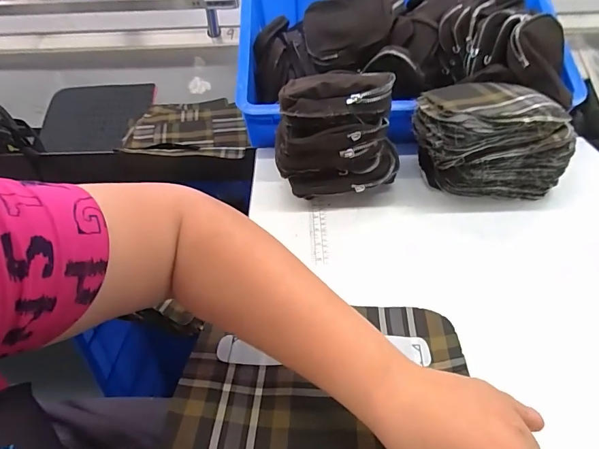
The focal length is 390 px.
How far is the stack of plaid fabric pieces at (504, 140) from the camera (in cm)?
53.5
